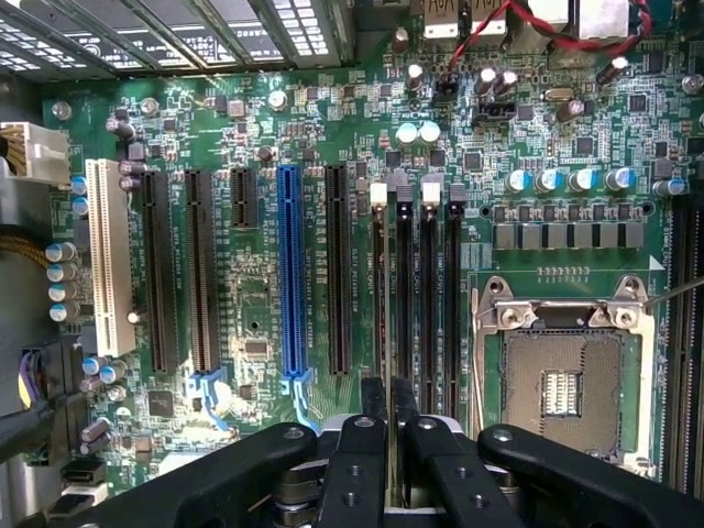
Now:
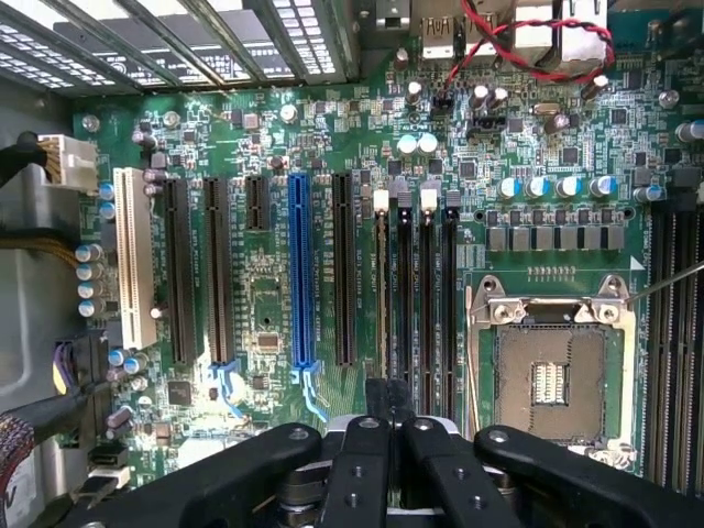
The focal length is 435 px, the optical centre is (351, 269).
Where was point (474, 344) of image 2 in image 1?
[480, 351]
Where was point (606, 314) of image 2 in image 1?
[623, 318]
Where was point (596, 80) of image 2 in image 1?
[615, 63]
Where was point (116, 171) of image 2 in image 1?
[88, 162]
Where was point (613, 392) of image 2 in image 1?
[629, 402]
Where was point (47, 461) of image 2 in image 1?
[16, 479]
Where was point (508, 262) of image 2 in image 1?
[517, 261]
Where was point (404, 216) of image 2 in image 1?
[403, 211]
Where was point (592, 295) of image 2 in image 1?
[607, 297]
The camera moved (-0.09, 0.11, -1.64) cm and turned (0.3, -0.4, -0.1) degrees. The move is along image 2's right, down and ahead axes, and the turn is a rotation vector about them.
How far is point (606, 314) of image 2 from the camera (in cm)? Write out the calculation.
Same point in image 1: (623, 318)
Lens distortion: small
Without the rotation = (623, 318) rotated by (-0.3, 0.4, 0.1) degrees = (627, 321)
Parallax in x = 627 - 606 = 21 px
Pixels from centre = 627 - 351 = 276 px
Depth = (focal length * move right - pixels from centre * move ahead) / parallax = (435 * (-0.09) - 276 * (-1.64)) / 21 = (-39.15 - (-452.64)) / 21 = 413.49 / 21 = 19.7 cm
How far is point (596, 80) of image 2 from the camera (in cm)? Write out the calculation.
Same point in image 1: (615, 63)
Lens distortion: small
Without the rotation = (615, 63) rotated by (-0.3, 0.4, 0.1) degrees = (619, 65)
Parallax in x = 619 - 596 = 23 px
Pixels from centre = 619 - 351 = 268 px
Depth = (focal length * move right - pixels from centre * move ahead) / parallax = (435 * (-0.09) - 268 * (-1.64)) / 23 = (-39.15 - (-439.52)) / 23 = 400.37 / 23 = 17.4 cm
